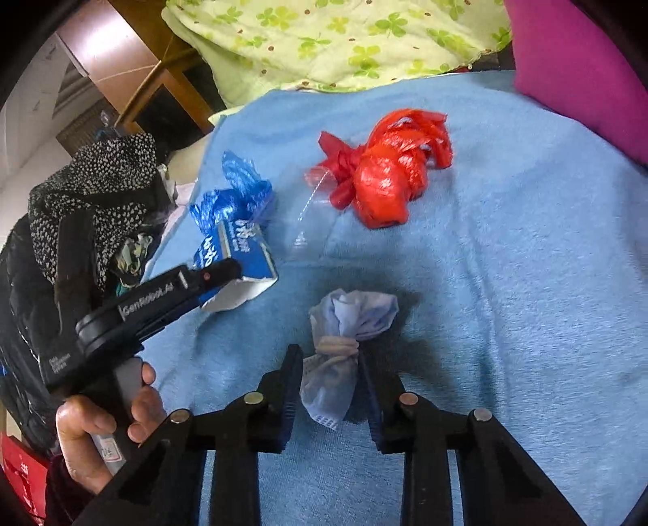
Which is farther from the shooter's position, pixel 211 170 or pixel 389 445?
pixel 211 170

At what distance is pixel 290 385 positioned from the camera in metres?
0.09

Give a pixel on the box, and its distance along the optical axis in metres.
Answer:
(243, 251), 0.211 metres

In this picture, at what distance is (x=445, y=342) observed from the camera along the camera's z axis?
0.13 m

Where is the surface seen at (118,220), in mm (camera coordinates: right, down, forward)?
(-546, -170, 459)

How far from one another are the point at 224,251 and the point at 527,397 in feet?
0.80

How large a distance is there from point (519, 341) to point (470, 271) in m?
0.06

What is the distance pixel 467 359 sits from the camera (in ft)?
0.38

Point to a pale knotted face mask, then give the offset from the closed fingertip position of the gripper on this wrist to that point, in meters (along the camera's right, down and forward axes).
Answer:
(344, 348), offset (0.007, -0.006, -0.010)

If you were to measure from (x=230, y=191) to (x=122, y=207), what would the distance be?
19.75 inches

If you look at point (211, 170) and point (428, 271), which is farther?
point (211, 170)

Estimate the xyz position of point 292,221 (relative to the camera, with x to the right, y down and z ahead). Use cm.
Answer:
(-3.7, -6.7, 25.3)

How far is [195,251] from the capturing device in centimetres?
33.6

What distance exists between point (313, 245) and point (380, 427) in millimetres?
173

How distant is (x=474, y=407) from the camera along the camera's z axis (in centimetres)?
10.1

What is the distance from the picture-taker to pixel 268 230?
267 millimetres

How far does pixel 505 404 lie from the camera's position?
94mm

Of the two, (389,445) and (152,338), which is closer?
(389,445)

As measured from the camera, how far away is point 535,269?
0.12 meters
